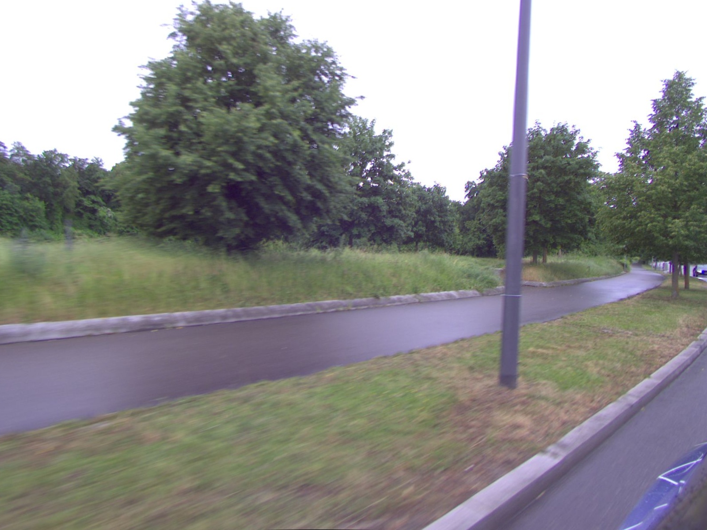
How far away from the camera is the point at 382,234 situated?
28.2 meters

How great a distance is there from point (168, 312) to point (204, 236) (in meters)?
3.18

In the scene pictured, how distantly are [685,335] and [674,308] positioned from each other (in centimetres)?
582

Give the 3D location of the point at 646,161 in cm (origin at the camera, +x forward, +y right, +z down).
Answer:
(1800, 1137, -390)

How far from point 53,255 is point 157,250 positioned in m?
2.01

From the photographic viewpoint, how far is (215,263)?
10.4m

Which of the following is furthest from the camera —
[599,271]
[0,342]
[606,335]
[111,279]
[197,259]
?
[599,271]

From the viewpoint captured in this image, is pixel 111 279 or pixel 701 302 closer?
pixel 111 279

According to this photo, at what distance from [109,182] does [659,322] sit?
13457 millimetres

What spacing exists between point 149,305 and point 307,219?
5336mm

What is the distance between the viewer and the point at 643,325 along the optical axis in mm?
9999

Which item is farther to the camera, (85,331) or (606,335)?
(606,335)

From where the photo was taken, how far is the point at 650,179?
1679 cm

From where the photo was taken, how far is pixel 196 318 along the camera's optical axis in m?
7.77

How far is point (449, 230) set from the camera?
149 feet

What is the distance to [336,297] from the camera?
10.8 metres

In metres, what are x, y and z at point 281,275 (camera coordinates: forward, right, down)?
(10.33, -1.73, 0.24)

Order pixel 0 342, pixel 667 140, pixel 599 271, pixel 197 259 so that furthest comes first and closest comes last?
pixel 599 271, pixel 667 140, pixel 197 259, pixel 0 342

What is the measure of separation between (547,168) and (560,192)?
3620mm

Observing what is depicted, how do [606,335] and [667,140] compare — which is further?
[667,140]

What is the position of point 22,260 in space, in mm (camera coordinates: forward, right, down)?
(6938, -5540, -69)

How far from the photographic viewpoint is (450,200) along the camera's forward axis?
44679 mm

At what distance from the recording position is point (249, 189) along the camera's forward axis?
10379mm
